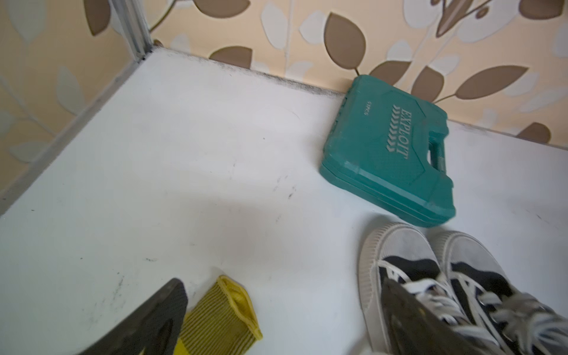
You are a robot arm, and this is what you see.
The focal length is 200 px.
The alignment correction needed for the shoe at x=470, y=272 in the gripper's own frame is 8.8 in to the right and 4.5 in down.
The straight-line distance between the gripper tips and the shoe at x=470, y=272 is 10.6 in.
